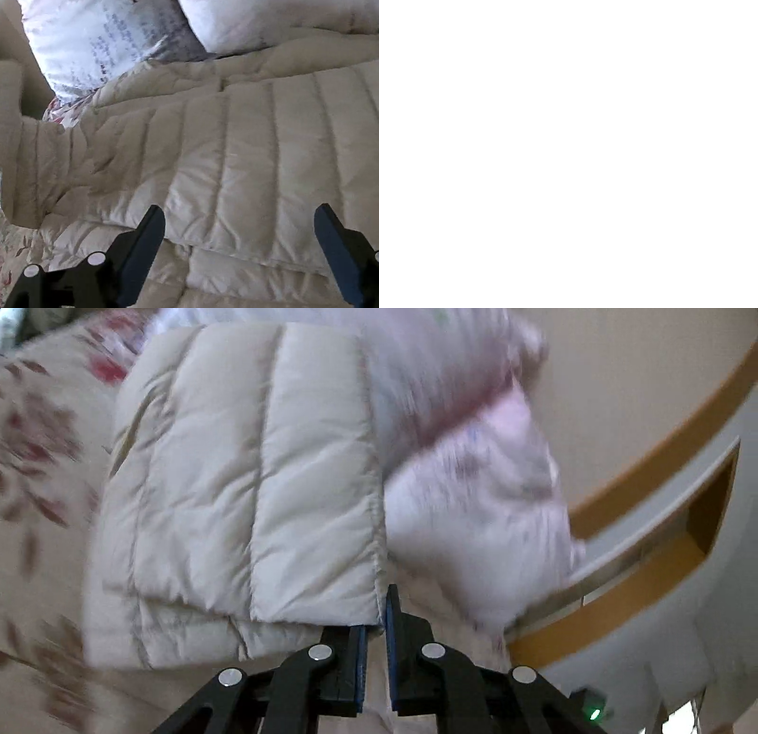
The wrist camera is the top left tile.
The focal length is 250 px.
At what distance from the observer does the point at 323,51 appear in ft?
0.734

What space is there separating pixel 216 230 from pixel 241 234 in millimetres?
19

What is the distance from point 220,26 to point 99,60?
0.232 meters

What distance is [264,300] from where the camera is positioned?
0.431ft

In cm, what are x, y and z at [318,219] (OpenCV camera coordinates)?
(5.7, 3.1, 9.8)

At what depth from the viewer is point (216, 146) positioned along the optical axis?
20.3 cm

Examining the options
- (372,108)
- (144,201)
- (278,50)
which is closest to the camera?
(372,108)

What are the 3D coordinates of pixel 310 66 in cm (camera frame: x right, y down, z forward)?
(12.8, -9.7, 23.1)

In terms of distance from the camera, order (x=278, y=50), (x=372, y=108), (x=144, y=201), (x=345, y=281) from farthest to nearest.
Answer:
(x=278, y=50)
(x=144, y=201)
(x=372, y=108)
(x=345, y=281)

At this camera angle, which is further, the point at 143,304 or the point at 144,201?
the point at 144,201

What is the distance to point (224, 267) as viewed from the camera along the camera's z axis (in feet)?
0.520

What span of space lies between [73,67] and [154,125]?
30.3 cm

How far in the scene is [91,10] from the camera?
32.6 centimetres

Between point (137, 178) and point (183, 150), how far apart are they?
0.178 feet

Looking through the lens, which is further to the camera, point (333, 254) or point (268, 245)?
point (268, 245)

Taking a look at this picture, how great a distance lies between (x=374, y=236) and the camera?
10.9 cm

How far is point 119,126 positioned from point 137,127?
0.030 metres

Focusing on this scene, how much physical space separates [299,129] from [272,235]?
83 millimetres

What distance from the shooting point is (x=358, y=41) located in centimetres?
20.6

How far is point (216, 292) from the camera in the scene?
5.86 inches

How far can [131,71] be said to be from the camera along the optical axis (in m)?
0.359

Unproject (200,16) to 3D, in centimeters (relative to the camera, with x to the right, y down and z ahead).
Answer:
(0.7, -18.2, 29.1)
